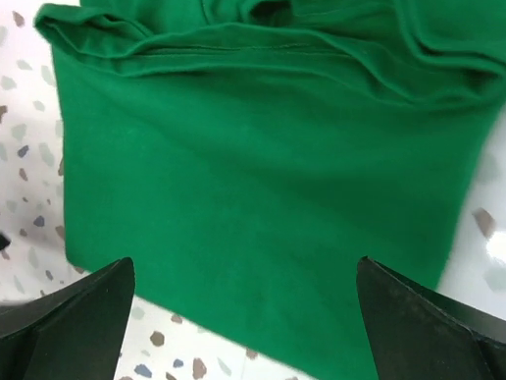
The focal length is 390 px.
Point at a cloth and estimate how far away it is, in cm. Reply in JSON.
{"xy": [232, 160], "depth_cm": 20.6}
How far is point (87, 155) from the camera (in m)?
0.246
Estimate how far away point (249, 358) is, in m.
0.259
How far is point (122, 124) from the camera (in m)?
0.227
